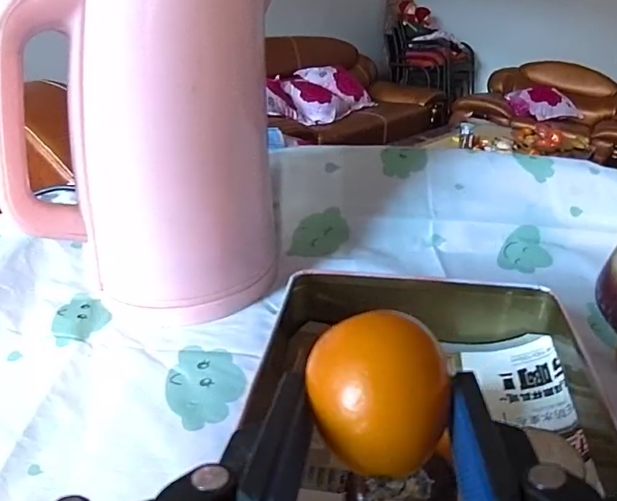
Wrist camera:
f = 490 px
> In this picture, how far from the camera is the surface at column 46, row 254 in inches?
13.9
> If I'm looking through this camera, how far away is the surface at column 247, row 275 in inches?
12.5
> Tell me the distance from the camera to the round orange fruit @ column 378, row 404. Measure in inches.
3.8
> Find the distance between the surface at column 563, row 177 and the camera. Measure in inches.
16.5
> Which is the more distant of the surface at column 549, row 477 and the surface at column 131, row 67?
surface at column 131, row 67
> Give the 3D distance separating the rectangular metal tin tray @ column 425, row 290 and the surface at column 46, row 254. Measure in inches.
11.6
